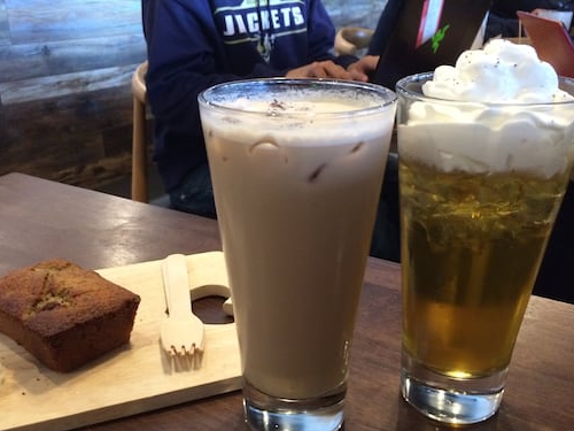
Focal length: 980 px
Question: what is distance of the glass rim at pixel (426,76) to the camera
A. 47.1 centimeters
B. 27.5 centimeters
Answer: A

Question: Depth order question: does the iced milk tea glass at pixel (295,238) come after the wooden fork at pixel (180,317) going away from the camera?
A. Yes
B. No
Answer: B

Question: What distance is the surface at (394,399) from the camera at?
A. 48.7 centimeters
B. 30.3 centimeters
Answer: A

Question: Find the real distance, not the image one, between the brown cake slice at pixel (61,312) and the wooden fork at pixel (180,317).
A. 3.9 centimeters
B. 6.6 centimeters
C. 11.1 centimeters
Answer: B

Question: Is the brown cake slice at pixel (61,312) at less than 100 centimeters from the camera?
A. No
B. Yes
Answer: B

